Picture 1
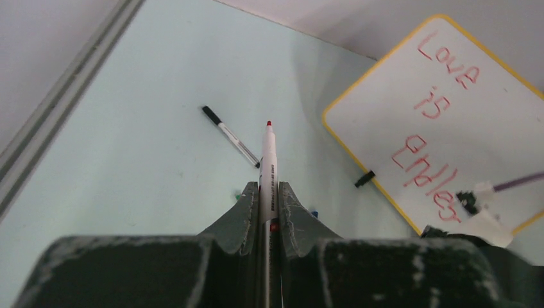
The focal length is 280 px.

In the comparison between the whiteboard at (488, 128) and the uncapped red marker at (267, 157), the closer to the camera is the uncapped red marker.
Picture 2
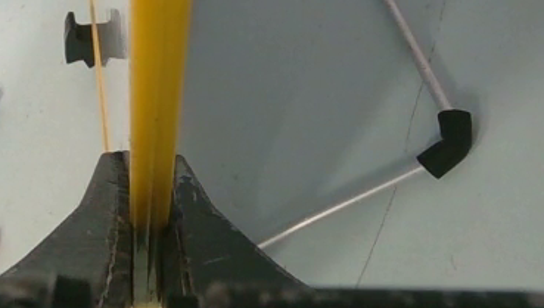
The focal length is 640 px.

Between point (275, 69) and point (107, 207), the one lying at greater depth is point (275, 69).
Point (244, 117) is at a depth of 11.5 inches.
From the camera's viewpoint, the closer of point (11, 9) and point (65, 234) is point (65, 234).
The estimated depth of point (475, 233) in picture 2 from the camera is 9.0 inches.
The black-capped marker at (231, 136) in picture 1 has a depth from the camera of 18.2 inches.
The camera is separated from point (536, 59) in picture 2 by 9.3 inches.
